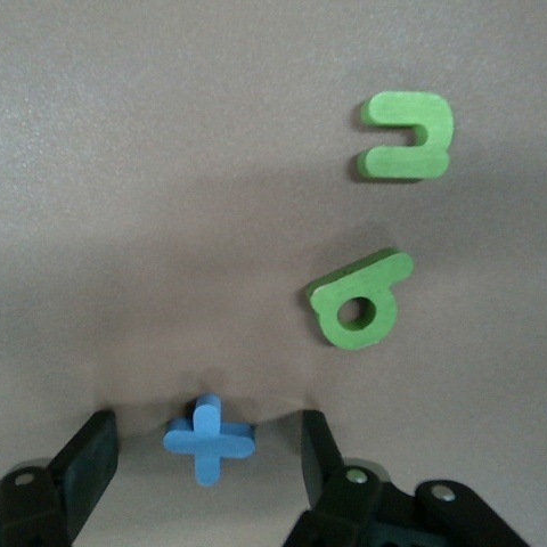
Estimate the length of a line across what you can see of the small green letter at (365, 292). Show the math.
Physical size ≈ 2.5 cm
Edges: (352, 263), (385, 336)
Apparent size = sqrt((385 - 352)^2 + (336 - 263)^2) = 80 px
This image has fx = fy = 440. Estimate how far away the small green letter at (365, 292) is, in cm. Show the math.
Distance from the camera = focal length * physical size / apparent size = 440 * 2.5 / 80 = 13.8 cm
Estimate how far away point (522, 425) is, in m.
0.150
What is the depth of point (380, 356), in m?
0.144
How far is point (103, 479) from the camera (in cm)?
14.3
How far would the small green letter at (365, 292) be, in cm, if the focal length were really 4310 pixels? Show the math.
Distance from the camera = focal length * physical size / apparent size = 4310 * 2.5 / 80 = 134.7 cm
